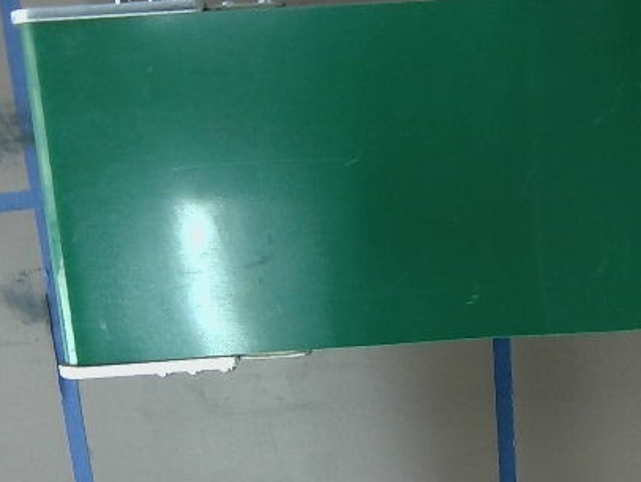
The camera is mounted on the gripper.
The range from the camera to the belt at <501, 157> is 32 cm.
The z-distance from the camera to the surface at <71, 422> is 42 cm.
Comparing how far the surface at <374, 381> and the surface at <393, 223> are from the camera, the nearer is the surface at <393, 223>.
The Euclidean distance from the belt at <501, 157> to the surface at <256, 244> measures 11 cm.
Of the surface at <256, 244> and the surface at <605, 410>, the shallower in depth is the surface at <256, 244>.
